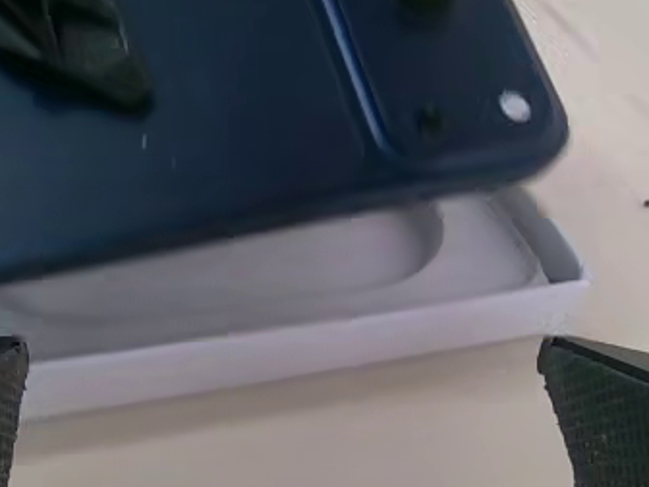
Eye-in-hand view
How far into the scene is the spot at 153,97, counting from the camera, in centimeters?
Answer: Depth: 15.7 centimeters.
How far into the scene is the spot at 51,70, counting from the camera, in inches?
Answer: The depth is 5.9 inches.
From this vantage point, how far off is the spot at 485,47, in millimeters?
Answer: Roughly 190 millimeters from the viewpoint.
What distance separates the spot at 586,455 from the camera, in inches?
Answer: The spot at 586,455 sits about 3.7 inches away.
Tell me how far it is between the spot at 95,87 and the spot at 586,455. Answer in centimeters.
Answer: Straight line: 11.0 centimeters.
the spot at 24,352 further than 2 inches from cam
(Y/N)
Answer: Y.
